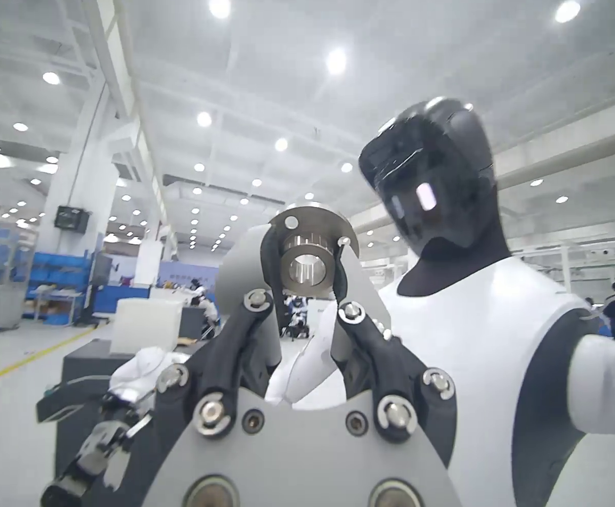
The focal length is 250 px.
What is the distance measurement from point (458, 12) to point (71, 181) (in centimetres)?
756.3

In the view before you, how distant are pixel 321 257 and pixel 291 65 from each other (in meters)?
5.088

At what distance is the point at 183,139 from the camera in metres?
5.856

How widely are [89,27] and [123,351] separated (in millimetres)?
5306

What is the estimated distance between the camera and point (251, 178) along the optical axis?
22.997ft

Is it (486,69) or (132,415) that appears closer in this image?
(132,415)

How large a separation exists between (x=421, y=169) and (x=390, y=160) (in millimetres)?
48

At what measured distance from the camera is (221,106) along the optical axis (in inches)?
191.38

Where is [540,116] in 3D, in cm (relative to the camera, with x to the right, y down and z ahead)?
(440.7, -259.7, 428.4)

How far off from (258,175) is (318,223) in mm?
7204

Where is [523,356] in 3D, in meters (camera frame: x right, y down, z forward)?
(0.201, 0.096, 0.217)

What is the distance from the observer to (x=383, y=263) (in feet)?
25.192

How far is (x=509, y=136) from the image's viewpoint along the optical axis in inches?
188.56

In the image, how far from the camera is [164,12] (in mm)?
3427

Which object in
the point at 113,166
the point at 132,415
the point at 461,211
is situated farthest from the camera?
the point at 113,166

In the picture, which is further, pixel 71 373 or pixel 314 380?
pixel 71 373

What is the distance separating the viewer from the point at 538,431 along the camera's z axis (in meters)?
0.205

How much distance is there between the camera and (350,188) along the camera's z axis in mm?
6903

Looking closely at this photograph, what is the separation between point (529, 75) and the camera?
12.135 ft

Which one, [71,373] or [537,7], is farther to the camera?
[537,7]

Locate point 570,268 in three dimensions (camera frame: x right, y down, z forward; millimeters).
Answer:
(7073, 409, 6158)

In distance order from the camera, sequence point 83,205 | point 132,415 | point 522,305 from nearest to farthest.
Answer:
point 522,305, point 132,415, point 83,205

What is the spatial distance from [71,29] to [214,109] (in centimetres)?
261.9
